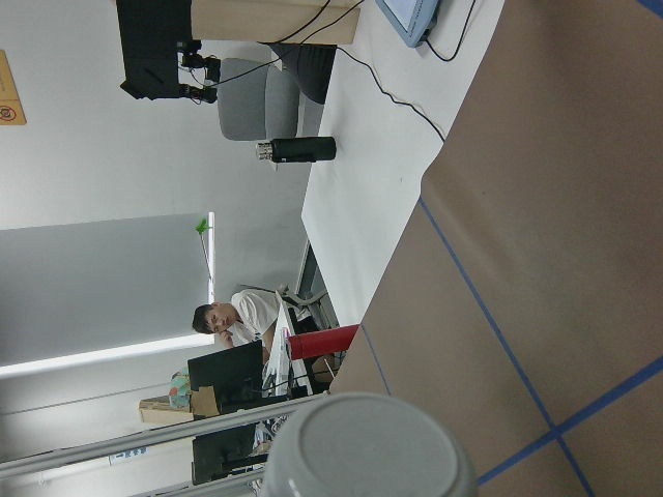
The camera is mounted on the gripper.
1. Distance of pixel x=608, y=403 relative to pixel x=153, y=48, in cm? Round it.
109 cm or so.
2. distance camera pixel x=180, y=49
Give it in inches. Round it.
I'd say 43 in.
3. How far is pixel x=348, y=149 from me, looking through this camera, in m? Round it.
Approximately 1.31 m.
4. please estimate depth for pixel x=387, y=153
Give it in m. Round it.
Estimated at 1.10 m.
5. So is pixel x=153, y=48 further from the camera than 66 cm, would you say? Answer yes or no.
Yes.
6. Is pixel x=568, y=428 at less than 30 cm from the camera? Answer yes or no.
No.
